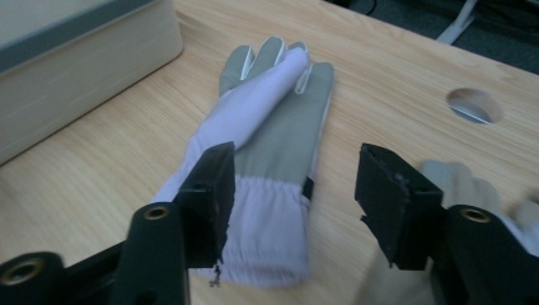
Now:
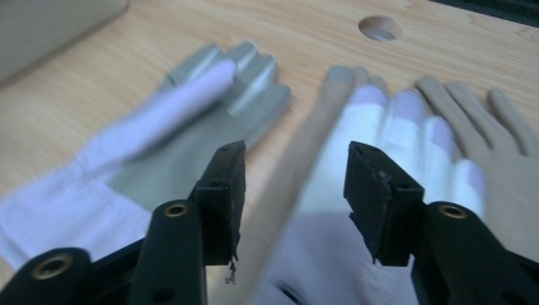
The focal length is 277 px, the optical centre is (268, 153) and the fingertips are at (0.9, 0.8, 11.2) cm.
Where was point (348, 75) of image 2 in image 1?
[448, 175]
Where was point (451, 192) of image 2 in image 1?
out of view
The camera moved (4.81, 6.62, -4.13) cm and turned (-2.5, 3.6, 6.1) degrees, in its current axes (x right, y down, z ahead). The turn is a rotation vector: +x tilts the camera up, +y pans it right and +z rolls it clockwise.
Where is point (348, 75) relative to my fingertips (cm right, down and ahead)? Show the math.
Same point in image 1: (448, 175)
Lens distortion: small
Corrected for the turn = (448, 175) rotated by (2.5, -3.6, -6.1) degrees = (425, 145)
Parallax in x = 425 − 348 = 77 px
Pixels from centre = 425 − 268 = 157 px
Depth = (focal length × move right − pixels from centre × move ahead) ÷ parallax = (277 × 4.81 − 157 × (-4.13)) ÷ 77 = (1332.37 − (-648.41)) ÷ 77 = 1980.78 ÷ 77 = 25.7 cm
Right of the camera = (x − centre x) × depth ÷ focal length = (348 − 268) × 25.7 ÷ 277 = 7.4 cm
Down from the camera = (y − centre y) × depth ÷ focal length = (75 − 153) × 25.7 ÷ 277 = -7.2 cm
Offset = (right, down, depth) − fingertips = (7.4, -7.2, 25.7) − (0.9, 0.8, 11.2) = (6.5, -8.0, 14.5) cm
Between the fingers? no
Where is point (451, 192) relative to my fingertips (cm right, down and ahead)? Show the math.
Same point in image 1: out of view, so can't triangulate
Estimated depth ≈ 17.3 cm
Right of the camera ≈ 11.6 cm
Down from the camera ≈ 2.5 cm
Offset = (right, down, depth) − fingertips = (11.6, 2.5, 17.3) − (0.9, 0.8, 11.2) = (10.7, 1.7, 6.1) cm
Between the fingers? no
